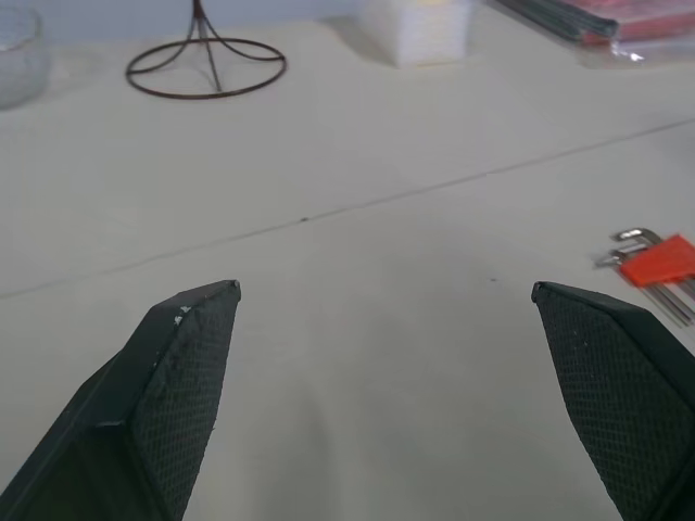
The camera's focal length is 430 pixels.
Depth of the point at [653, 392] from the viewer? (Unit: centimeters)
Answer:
6.3 centimeters.
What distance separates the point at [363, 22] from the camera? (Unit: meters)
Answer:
0.488 meters.
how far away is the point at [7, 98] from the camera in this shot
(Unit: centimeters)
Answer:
35.7 centimeters.
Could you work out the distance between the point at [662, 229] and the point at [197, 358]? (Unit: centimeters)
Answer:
28.9 centimeters.
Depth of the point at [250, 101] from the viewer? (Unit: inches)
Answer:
15.1 inches.
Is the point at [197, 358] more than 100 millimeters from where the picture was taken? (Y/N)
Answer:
N.
